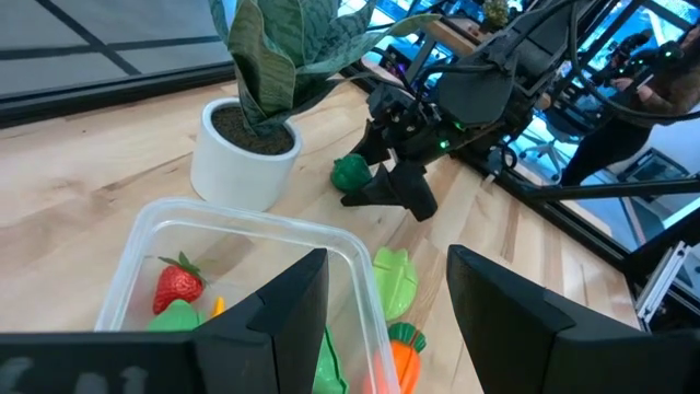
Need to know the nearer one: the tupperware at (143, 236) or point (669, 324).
the tupperware at (143, 236)
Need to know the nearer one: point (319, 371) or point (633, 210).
point (319, 371)
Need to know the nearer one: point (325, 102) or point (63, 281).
point (63, 281)
